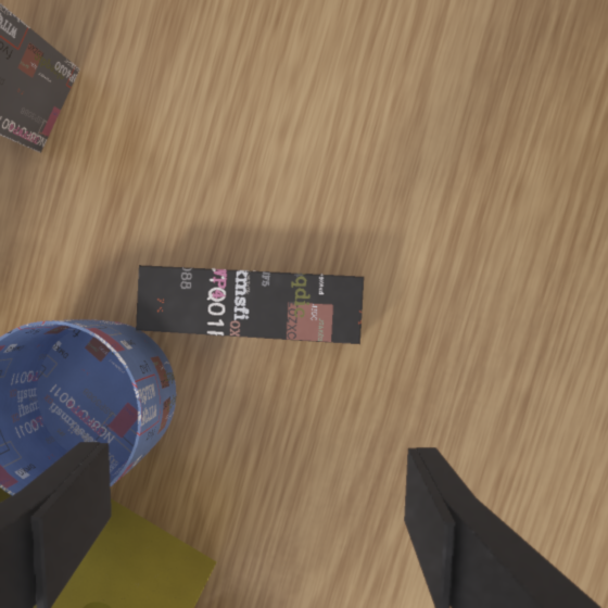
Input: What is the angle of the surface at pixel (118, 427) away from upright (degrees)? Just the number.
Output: 90
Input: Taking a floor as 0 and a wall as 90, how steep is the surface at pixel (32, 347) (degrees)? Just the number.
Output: 86
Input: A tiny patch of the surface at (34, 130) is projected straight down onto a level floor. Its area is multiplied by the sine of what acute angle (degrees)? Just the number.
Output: 0
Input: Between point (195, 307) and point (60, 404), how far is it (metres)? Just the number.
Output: 0.100
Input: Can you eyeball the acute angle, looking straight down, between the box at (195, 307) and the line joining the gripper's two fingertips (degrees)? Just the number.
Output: 2
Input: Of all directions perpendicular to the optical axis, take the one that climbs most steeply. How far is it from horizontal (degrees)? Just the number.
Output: 6
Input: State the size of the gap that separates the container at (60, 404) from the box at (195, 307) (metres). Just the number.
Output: 0.005
